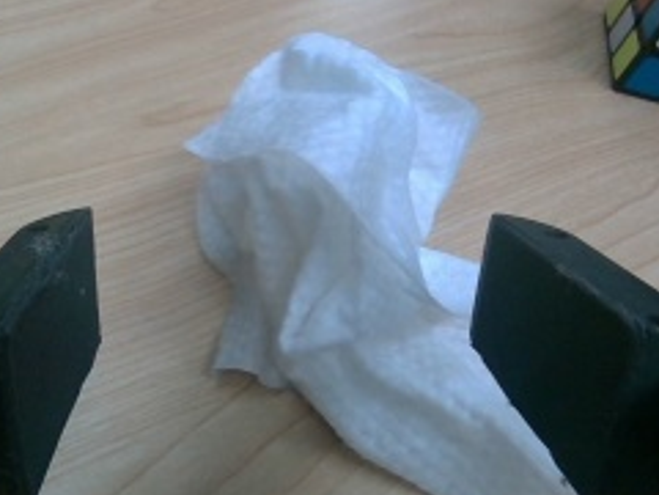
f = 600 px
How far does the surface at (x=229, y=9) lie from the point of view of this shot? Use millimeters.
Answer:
229 mm.
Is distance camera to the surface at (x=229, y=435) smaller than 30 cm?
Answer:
Yes.
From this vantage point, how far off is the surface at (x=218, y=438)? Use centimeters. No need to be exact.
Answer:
14 cm.
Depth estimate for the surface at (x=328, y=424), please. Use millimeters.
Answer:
145 mm.
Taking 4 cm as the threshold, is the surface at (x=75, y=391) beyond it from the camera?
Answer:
Yes.
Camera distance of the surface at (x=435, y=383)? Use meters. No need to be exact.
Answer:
0.12 m.
